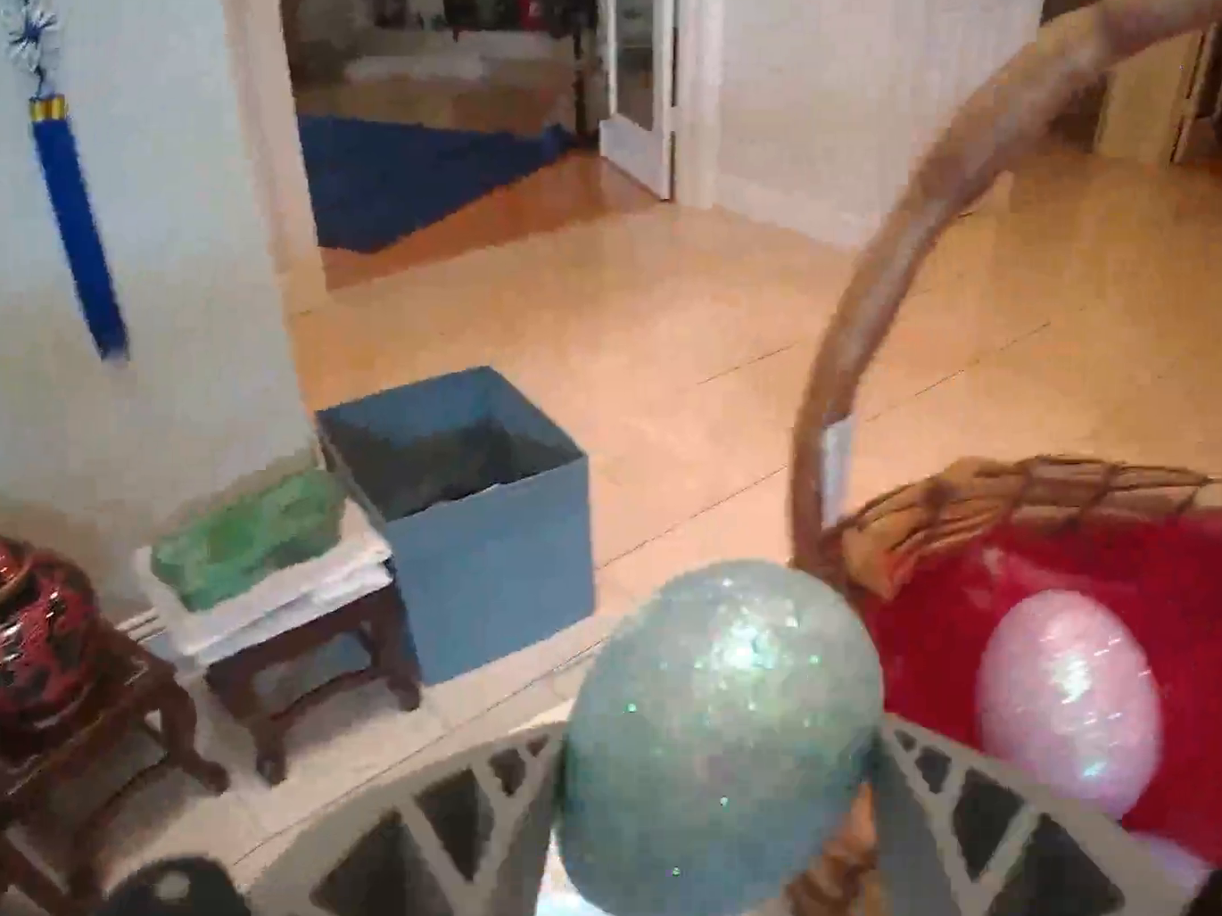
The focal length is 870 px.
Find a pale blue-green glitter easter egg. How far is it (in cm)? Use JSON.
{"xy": [726, 716], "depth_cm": 10.4}
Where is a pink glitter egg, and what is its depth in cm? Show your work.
Position in the image: (1067, 697)
Opposite edges: (986, 644), (1160, 747)
Span in the image = √((1160 − 986)² + (747 − 644)²) = 202 px
Real span ≈ 4.3 cm
Depth = focal length × real span / span in the image = 870 × 4.3 / 202 = 18.5 cm
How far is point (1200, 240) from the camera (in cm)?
350.6
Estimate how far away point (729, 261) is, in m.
2.99
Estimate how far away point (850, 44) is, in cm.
280.7
